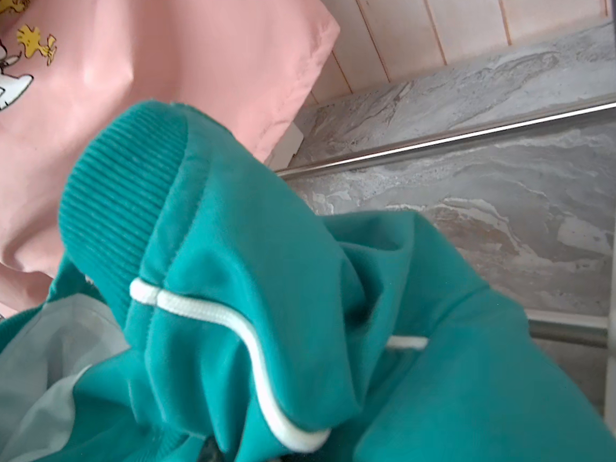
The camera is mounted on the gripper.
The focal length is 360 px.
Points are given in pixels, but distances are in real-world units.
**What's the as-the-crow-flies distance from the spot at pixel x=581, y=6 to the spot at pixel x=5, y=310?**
approximately 0.639 meters

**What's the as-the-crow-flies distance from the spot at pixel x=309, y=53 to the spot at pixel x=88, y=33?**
approximately 0.187 meters

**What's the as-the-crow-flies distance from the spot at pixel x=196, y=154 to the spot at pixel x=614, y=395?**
approximately 0.212 meters

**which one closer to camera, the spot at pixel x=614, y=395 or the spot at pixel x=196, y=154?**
the spot at pixel x=196, y=154

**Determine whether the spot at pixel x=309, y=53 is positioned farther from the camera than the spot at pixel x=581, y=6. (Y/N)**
N

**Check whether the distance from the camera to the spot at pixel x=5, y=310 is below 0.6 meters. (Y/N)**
Y

